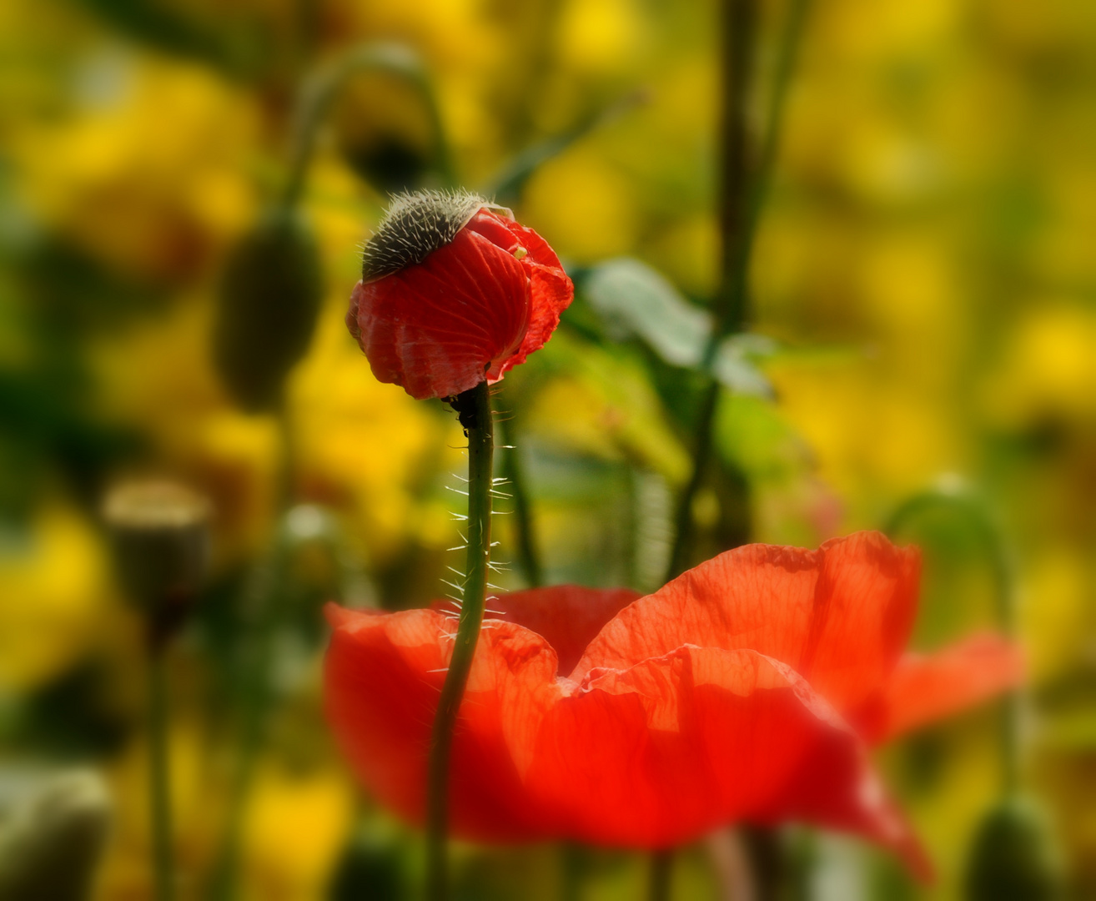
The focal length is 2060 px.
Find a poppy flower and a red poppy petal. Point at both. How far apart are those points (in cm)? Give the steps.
Poppy flower: pixel (664, 702), depth ≈ 21.6 cm
Red poppy petal: pixel (704, 755), depth ≈ 22.0 cm
Gap across the image ≈ 0.8 cm
Depth gap = 22.0 − 21.6 = 0.4 cm
Total distance = √(gap across the image² + depth gap²) = √(0.8² + 0.4²) = 0.9 cm
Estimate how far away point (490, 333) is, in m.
0.20
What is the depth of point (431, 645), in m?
0.22
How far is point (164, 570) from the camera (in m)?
0.28
